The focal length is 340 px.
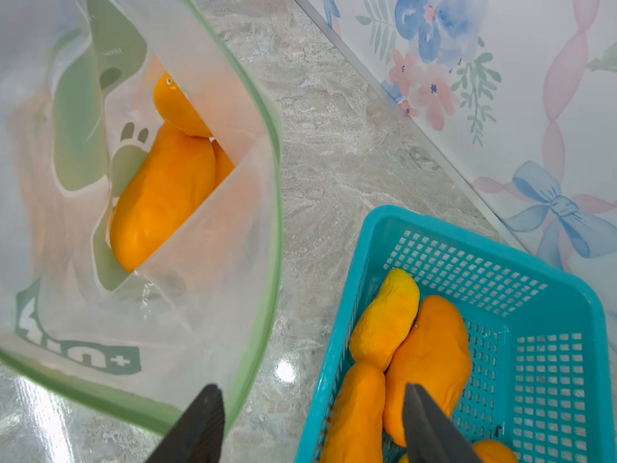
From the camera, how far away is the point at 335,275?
17.68 inches

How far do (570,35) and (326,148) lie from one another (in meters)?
0.323

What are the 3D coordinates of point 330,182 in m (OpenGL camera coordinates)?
(0.032, 0.070, -0.502)

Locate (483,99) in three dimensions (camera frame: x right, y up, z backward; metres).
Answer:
(0.248, 0.175, -0.459)

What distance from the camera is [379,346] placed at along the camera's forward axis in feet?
1.225

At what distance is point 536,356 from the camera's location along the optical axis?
40.2cm

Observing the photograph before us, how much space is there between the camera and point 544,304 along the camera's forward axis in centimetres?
39.1

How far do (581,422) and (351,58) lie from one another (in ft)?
1.953

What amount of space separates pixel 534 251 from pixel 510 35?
0.293m

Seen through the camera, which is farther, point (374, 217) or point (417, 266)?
point (417, 266)

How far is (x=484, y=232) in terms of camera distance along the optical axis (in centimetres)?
50.0

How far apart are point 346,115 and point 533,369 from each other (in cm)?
42.1

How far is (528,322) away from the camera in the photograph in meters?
0.417

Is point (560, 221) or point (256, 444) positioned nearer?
point (256, 444)

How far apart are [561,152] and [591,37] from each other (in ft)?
0.407

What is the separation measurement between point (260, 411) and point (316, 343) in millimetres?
90

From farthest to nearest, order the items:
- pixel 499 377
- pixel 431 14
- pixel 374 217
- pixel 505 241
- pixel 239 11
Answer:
pixel 239 11 > pixel 505 241 > pixel 431 14 > pixel 499 377 > pixel 374 217

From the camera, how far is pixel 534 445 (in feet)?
1.205

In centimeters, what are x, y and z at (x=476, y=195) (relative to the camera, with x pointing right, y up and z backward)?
(27.2, 5.5, -53.3)

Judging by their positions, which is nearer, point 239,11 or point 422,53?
point 422,53

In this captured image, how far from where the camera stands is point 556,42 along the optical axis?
35.6 cm

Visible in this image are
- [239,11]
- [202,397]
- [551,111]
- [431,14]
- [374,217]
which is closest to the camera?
[202,397]

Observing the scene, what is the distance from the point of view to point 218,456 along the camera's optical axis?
3.22 inches
